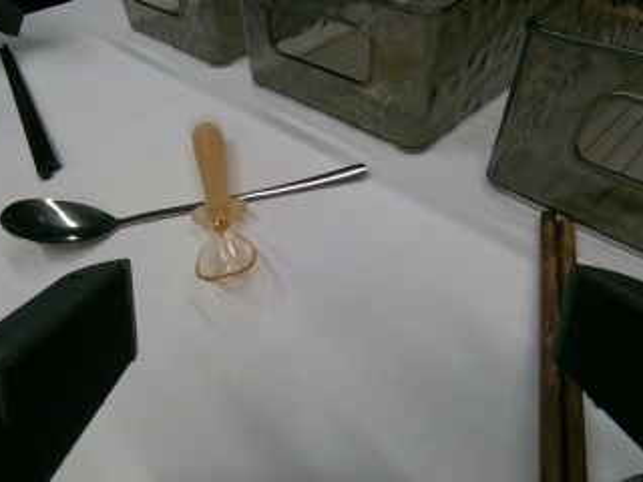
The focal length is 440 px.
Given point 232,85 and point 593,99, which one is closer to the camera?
point 593,99

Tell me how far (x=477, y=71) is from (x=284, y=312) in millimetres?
176

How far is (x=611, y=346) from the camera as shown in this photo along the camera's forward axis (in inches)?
3.05

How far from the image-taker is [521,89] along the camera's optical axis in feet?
0.613

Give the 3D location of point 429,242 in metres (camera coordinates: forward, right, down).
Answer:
(0.203, 0.049, 0.000)

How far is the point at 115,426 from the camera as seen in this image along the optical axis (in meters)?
0.150

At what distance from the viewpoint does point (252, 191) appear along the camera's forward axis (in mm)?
234

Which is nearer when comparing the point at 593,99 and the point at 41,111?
the point at 593,99

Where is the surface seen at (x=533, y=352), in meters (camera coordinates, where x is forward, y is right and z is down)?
(0.164, 0.077, 0.041)

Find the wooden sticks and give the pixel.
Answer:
[549,320]

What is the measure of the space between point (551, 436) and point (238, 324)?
0.381ft

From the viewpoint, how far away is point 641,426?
74 mm

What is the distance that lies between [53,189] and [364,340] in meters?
0.202

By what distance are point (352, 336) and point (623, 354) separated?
0.105 metres

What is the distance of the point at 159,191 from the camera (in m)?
0.240

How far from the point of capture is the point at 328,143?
261mm

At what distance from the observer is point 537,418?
0.483 ft

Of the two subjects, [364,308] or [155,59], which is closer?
[364,308]
